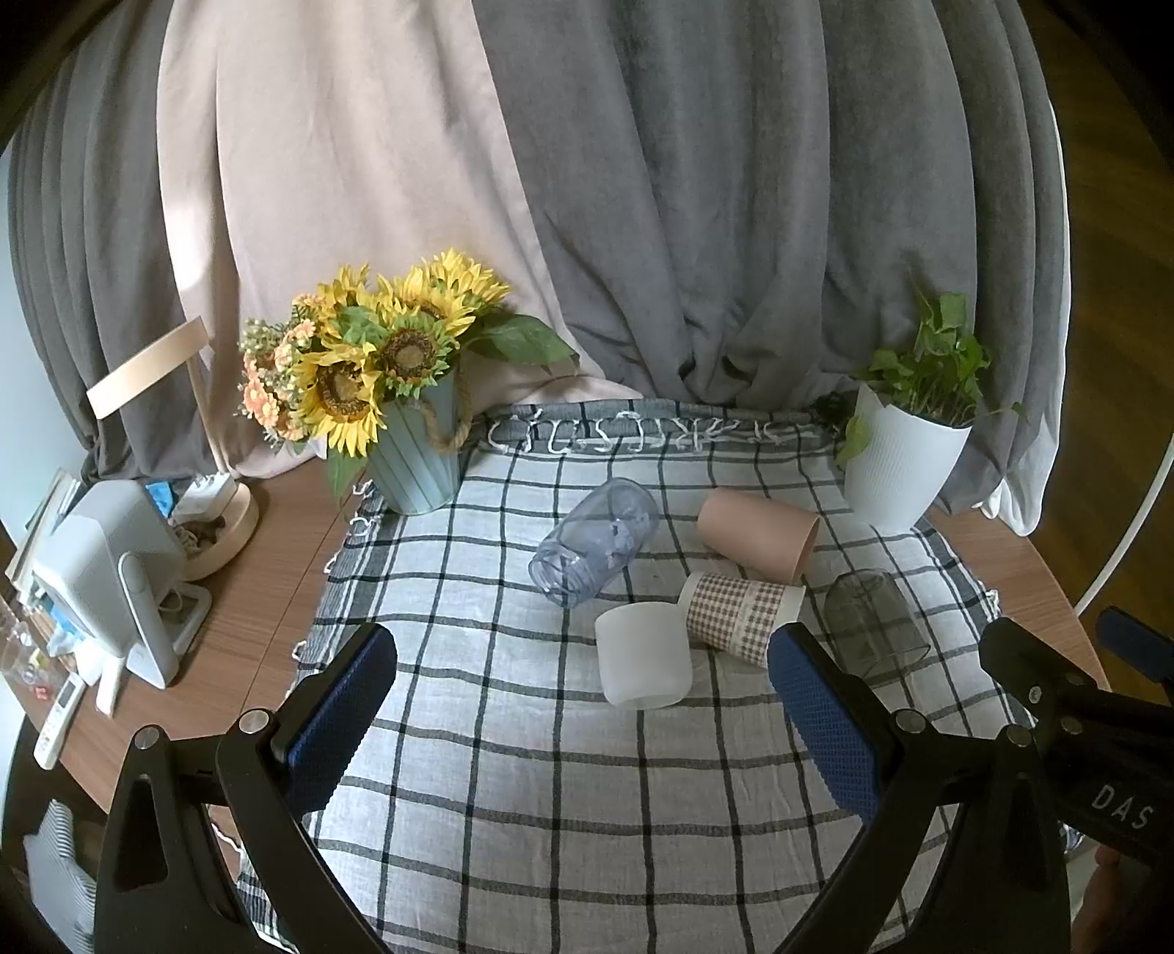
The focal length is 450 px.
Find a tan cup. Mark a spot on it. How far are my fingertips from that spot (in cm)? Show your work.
Where the fingertips would meet: pixel (580, 616), depth ≈ 13.1 cm
Tan cup: pixel (757, 525), depth ≈ 37.3 cm
Ahead = object depth - fingertip depth = 37.3 - 13.1 = 24.2 cm
Right of the fingertips ≈ 15.4 cm
Down from the fingertips ≈ -1.2 cm
Distance = √(ahead² + right² + down²) = √(24.2² + 15.4² + (-1.2)²) = 28.7 cm
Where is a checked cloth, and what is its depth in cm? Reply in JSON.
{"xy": [558, 793], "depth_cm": 25.9}
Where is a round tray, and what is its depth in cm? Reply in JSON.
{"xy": [212, 522], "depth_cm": 44.0}
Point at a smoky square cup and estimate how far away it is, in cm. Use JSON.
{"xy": [874, 621], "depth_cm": 34.1}
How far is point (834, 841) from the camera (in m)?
0.204
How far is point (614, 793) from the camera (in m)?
0.258
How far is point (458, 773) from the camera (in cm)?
27.0
